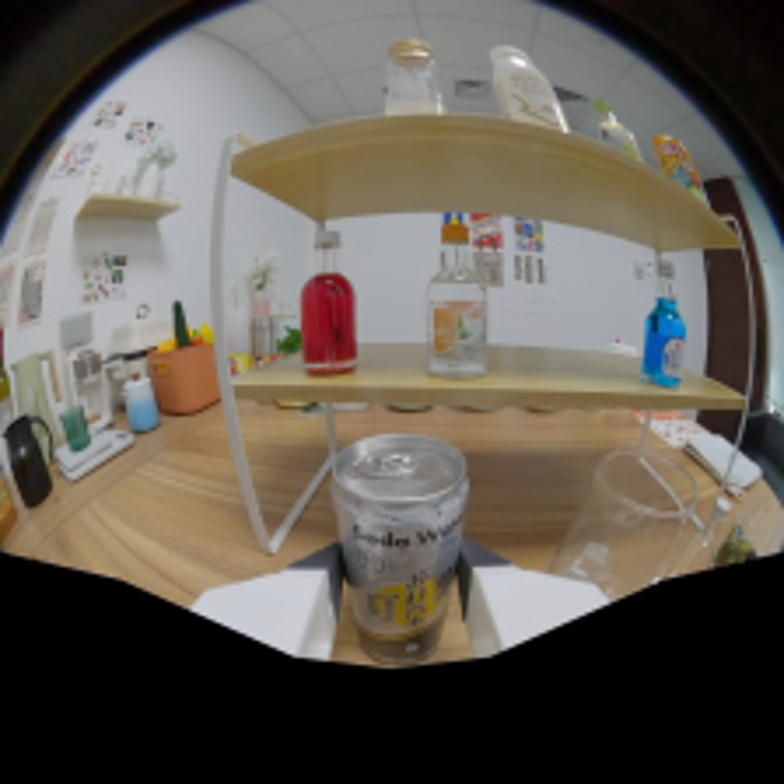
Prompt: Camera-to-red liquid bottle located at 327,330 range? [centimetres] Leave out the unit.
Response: 19.1

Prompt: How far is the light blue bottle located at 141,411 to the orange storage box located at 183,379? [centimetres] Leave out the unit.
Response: 12.3

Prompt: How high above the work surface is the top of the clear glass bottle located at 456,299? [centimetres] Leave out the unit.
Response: 25.0

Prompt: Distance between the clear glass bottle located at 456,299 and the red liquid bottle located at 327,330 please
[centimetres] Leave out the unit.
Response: 8.3

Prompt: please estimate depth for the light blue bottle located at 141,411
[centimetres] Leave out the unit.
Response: 46.3

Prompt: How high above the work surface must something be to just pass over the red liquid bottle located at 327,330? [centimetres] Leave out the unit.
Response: 25.1

